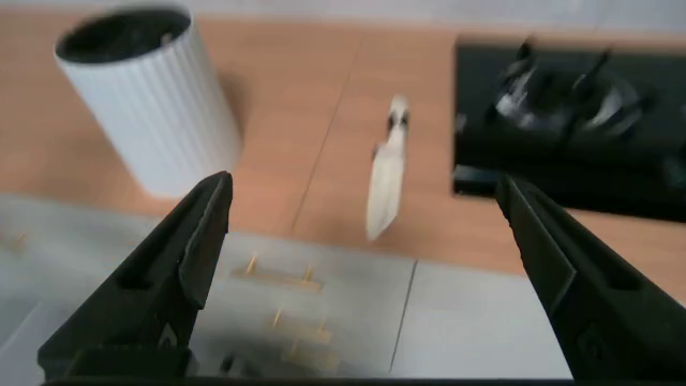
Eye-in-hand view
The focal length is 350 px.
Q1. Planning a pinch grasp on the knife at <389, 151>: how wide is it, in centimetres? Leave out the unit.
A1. 4.5

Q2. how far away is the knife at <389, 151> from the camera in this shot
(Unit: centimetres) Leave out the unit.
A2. 53.1

